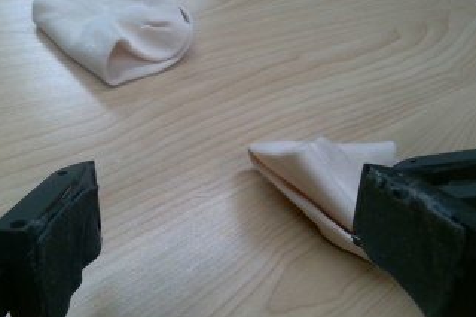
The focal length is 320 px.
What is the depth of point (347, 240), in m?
0.141
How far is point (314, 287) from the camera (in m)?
0.137
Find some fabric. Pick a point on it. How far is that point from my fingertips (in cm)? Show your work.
Where the fingertips would meet: pixel (222, 197), depth ≈ 11.4 cm
Fabric: pixel (124, 34), depth ≈ 19.2 cm
Forward = object depth - fingertip depth = 19.2 - 11.4 = 7.8 cm
Right of the fingertips ≈ -5.2 cm
Down from the fingertips ≈ -9.2 cm
Distance = sqrt(forward^2 + right^2 + down^2) = sqrt(7.8^2 + (-5.2)^2 + (-9.2)^2) = 13.1 cm
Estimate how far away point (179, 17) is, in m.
0.218
